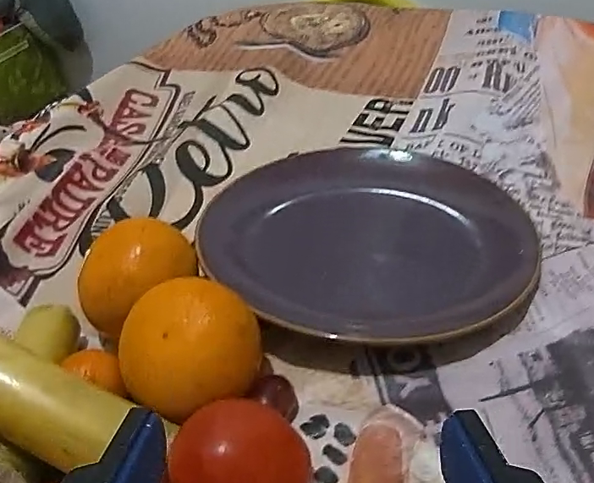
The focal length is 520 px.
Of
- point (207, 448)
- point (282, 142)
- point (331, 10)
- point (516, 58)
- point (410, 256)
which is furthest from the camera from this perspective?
point (331, 10)

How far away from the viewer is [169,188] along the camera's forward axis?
1.253 feet

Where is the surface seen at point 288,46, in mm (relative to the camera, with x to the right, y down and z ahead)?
(-10, -216, 550)

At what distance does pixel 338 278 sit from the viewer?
0.28m

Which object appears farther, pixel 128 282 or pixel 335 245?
pixel 335 245

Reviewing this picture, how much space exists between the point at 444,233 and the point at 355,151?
0.327ft

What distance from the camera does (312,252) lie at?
0.981 ft

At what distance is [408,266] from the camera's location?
281 mm

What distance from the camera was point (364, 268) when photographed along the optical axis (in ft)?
0.93

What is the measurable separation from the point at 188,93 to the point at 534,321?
0.41 meters

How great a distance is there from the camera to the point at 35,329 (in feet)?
0.80

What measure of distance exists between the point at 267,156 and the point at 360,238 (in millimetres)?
139

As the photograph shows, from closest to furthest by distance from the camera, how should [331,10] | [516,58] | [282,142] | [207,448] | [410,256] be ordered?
[207,448] → [410,256] → [282,142] → [516,58] → [331,10]

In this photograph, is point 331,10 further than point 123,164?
Yes

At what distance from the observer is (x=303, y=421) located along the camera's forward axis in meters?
0.21

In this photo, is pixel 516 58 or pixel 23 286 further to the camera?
pixel 516 58

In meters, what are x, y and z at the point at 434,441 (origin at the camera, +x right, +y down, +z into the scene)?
(0.052, 0.075, 0.184)

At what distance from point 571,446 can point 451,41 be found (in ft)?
1.59

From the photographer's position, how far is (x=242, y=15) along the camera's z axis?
608 mm

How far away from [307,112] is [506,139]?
0.18 meters

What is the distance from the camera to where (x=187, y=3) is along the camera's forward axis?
1.39 m

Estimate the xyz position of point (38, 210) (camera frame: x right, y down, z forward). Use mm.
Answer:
(-193, -27, 360)
